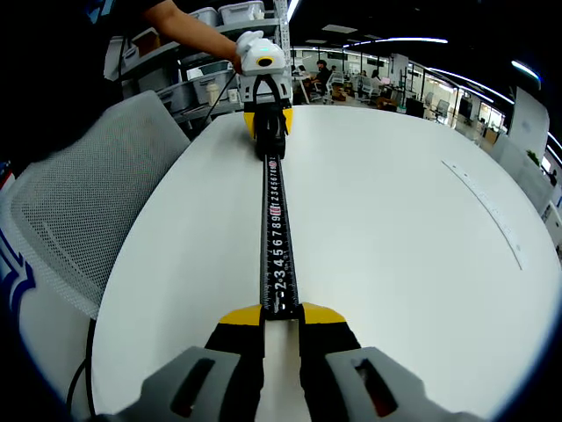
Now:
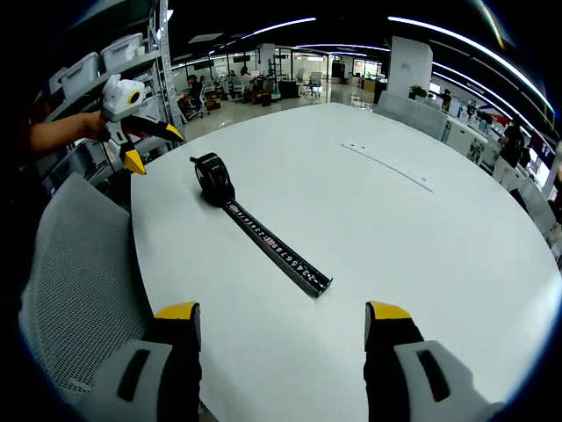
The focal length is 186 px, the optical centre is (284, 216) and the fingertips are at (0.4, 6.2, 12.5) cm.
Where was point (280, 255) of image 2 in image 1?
[271, 233]
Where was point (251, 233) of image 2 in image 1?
[266, 194]
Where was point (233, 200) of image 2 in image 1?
[278, 157]
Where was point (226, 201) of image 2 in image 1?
[270, 156]
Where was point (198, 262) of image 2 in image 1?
[199, 200]
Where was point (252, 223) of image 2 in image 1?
[276, 185]
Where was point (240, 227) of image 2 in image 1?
[264, 185]
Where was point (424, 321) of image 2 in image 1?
out of view
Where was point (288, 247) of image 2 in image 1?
[289, 229]
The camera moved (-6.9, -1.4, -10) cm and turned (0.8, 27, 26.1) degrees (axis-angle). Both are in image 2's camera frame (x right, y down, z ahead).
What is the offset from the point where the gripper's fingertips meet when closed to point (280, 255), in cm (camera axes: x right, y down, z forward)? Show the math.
Same point in image 1: (271, 233)
Lens distortion: small
With the camera's turn undone = (271, 233) rotated by (-0.8, -27, -26.1) degrees = (187, 265)
Parallax in x = 187 - 280 = -93 px
Pixels from centre = 187 - 284 = -97 px
Depth = (focal length × move right - pixels from centre × move ahead) / parallax = (186 × (-6.9) - (-97) × (-10)) / (-93) = (-1283.4 - 970) / (-93) = -2253.4 / (-93) = 24.2 cm
Right of the camera = (x - centre x) × depth / focal length = (280 - 284) × 24.2 / 186 = -0.5 cm
Down from the camera = (y - centre y) × depth / focal length = (255 - 216) × 24.2 / 186 = 5.1 cm
From the fingertips = (right, down, depth) - fingertips = (-0.5, 5.1, 24.2) - (0.4, 6.2, 12.5) = (-0.9, -1.1, 11.7) cm
Is that point where the fingertips would close? no
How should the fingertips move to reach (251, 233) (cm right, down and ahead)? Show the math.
Same point in image 1: (266, 194)
Lens distortion: small
With the camera's turn undone = (266, 194) rotated by (-0.8, -27, -26.1) degrees = (159, 227)
Parallax in x = 159 - 251 = -92 px
Pixels from centre = 159 - 284 = -125 px
Depth = (focal length × move right - pixels from centre × move ahead) / parallax = (186 × (-6.9) - (-125) × (-10)) / (-92) = (-1283.4 - 1250) / (-92) = -2533.4 / (-92) = 27.5 cm
Right of the camera = (x - centre x) × depth / focal length = (251 - 284) × 27.5 / 186 = -4.9 cm
Down from the camera = (y - centre y) × depth / focal length = (233 - 216) × 27.5 / 186 = 2.5 cm
From the fingertips = (right, down, depth) - fingertips = (-4.9, 2.5, 27.5) - (0.4, 6.2, 12.5) = (-5.3, -3.7, 15.0) cm
Is that point where the fingertips would close? no
